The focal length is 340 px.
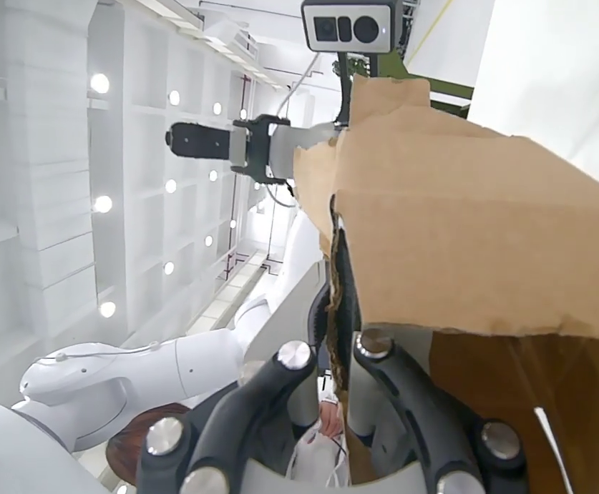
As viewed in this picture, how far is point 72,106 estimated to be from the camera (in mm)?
4250

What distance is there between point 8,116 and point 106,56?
1328mm

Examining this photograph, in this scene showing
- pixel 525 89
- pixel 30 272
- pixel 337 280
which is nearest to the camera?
pixel 337 280

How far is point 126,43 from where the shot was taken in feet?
14.497

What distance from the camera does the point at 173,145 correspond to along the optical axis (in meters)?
0.221

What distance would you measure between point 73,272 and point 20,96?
2.007m

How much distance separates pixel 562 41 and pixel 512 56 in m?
0.113

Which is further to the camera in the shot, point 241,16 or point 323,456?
point 241,16

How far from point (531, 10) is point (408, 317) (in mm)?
478

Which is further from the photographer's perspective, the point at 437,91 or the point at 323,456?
the point at 323,456

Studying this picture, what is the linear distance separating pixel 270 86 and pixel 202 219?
109.49 inches

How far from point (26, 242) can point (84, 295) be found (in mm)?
921

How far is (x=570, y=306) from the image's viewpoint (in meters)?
0.063

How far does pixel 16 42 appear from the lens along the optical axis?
142.49 inches

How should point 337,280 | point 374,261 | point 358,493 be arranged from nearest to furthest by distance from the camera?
1. point 358,493
2. point 374,261
3. point 337,280

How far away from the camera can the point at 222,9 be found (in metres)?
4.448

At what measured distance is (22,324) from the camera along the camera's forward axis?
4.303 metres

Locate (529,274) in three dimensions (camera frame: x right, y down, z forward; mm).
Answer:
(52, 6, 69)

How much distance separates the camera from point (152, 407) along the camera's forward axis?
0.521 meters

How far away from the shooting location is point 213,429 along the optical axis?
2.69 inches

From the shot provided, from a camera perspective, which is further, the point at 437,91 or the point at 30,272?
the point at 30,272

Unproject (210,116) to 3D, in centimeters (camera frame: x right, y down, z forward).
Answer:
(-150.0, -224.3, 611.2)

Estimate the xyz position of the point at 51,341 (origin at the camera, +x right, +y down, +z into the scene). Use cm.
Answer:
(-292.5, 111.2, 430.8)
